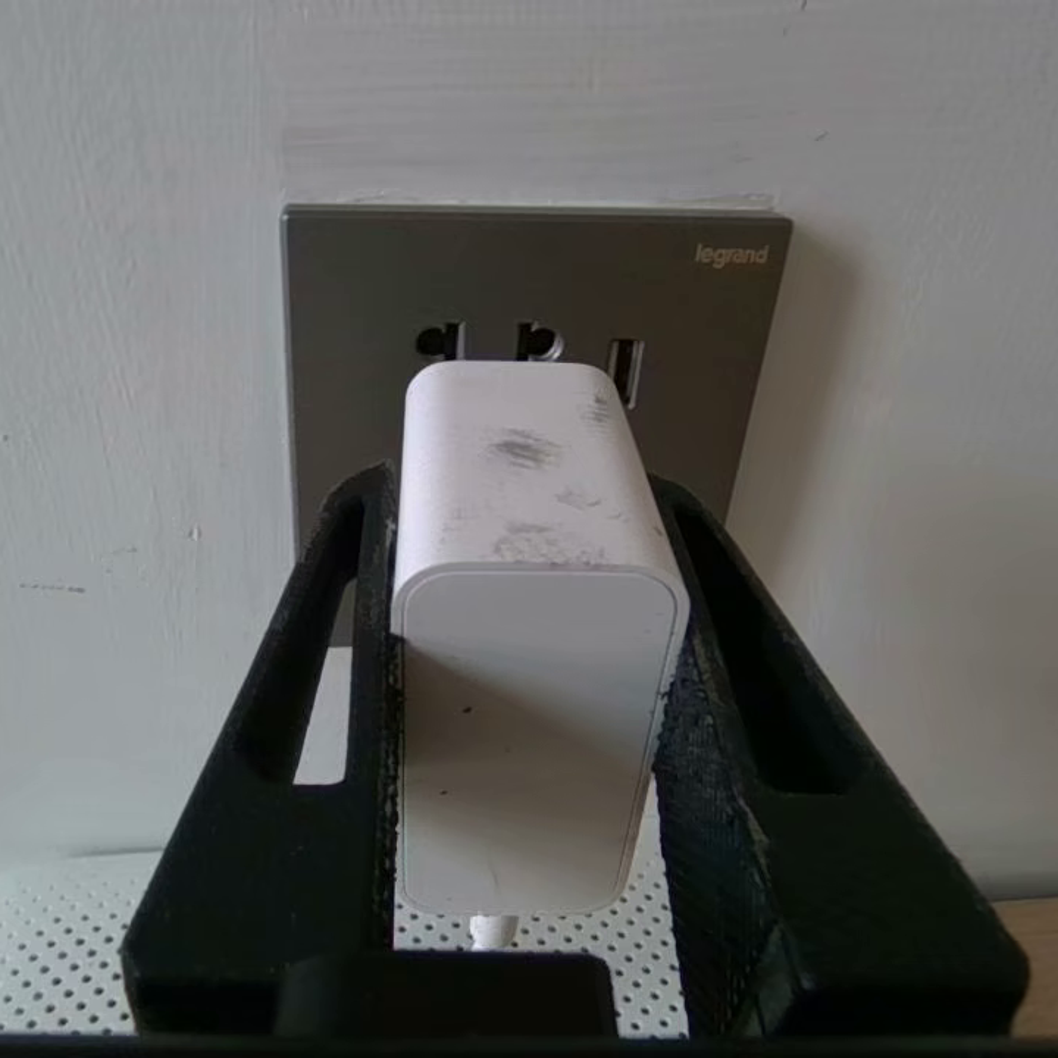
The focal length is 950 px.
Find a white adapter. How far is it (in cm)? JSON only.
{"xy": [534, 661], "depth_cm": 10.0}
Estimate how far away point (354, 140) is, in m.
0.157
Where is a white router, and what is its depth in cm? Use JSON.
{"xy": [36, 955], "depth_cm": 21.5}
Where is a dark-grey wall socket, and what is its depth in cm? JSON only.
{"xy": [372, 296], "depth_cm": 16.3}
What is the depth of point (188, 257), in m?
0.165
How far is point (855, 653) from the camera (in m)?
0.224
